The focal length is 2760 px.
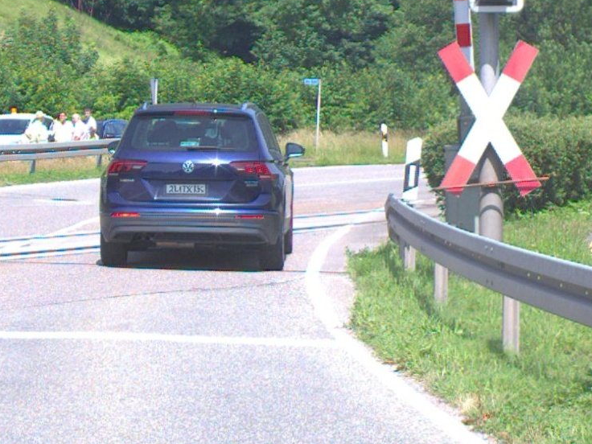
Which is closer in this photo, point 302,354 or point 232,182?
point 302,354

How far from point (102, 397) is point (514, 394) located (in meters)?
2.23

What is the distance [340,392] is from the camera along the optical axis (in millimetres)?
15735

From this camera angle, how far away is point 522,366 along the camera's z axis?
52.9 feet

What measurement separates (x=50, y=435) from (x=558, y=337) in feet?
16.7

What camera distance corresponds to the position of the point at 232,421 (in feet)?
46.0

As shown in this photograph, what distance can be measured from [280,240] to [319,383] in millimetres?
9747

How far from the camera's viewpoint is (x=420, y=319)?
1994 centimetres

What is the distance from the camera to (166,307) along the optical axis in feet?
72.0

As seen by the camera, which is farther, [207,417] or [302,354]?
[302,354]

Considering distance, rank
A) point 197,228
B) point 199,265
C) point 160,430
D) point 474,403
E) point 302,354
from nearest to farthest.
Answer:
point 160,430
point 474,403
point 302,354
point 197,228
point 199,265

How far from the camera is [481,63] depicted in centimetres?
2248

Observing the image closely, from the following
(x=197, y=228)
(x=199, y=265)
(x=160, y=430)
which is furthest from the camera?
(x=199, y=265)

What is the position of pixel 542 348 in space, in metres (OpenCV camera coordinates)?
(1.51, 0.77, 17.08)

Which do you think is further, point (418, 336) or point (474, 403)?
point (418, 336)

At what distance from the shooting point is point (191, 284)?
2465cm

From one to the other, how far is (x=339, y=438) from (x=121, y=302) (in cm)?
904

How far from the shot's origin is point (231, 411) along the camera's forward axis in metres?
14.5

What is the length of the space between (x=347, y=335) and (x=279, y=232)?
591cm

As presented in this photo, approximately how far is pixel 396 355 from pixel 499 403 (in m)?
3.72

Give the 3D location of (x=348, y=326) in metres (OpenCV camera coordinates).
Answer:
(0.40, 0.79, 20.85)

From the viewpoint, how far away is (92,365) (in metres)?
16.9

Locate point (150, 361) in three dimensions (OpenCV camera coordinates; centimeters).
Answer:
(-91, 87, 1729)
